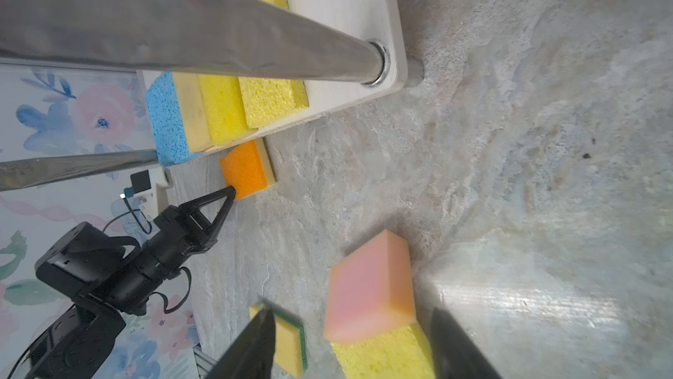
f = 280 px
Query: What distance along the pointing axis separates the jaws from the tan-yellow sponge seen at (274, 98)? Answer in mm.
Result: Roughly 189 mm.
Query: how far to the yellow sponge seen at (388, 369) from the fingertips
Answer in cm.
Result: Roughly 23.0 cm.
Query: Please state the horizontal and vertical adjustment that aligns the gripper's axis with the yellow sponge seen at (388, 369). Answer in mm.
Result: Right by 38 mm, down by 204 mm.
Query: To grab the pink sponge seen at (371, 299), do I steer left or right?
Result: Right.
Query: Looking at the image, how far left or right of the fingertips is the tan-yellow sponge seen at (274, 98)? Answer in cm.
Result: Left by 6.6 cm.
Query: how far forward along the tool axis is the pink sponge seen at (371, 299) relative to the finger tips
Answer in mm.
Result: Roughly 105 mm.
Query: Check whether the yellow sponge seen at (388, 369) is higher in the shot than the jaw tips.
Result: No.
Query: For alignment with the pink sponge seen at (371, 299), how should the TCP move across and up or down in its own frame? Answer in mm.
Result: Right by 19 mm, down by 118 mm.
